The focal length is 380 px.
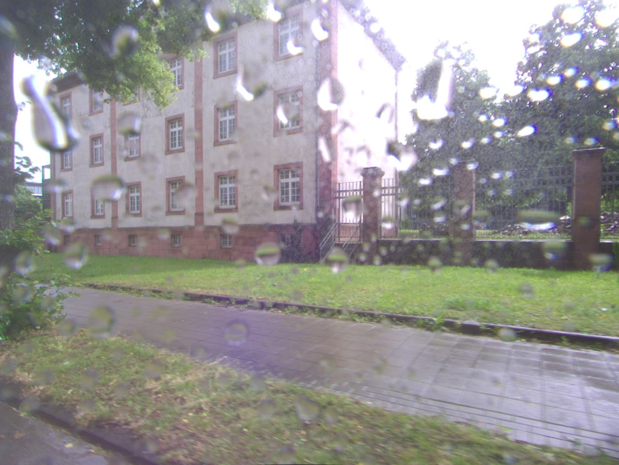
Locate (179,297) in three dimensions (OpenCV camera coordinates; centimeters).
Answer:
(-282, 134, 812)

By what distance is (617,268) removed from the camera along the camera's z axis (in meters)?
11.6

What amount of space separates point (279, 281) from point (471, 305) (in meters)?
4.68

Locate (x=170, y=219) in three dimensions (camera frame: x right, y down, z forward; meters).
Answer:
(-7.93, -0.68, 21.37)

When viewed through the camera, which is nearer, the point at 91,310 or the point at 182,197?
the point at 91,310

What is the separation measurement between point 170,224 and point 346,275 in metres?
14.5

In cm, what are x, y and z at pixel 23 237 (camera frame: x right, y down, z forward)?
(-416, 7, 540)

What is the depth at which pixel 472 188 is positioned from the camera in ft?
44.4

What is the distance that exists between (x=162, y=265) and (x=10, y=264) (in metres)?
8.66

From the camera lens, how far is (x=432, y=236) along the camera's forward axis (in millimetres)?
16103

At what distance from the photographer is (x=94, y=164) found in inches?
989

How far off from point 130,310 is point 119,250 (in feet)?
61.9

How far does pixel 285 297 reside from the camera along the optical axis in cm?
745

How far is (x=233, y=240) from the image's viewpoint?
18930mm

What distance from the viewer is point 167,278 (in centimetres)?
1022

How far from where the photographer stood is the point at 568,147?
23473 mm

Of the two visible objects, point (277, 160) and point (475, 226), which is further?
point (277, 160)

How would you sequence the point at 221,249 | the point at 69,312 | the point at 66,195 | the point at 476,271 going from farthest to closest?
the point at 66,195 → the point at 221,249 → the point at 476,271 → the point at 69,312

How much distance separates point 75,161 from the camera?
26220 mm

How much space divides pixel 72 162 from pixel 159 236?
1062cm

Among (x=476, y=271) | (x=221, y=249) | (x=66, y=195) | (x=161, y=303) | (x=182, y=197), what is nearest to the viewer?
(x=161, y=303)

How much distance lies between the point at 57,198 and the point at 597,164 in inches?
1237

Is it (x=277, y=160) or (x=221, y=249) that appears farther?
(x=221, y=249)
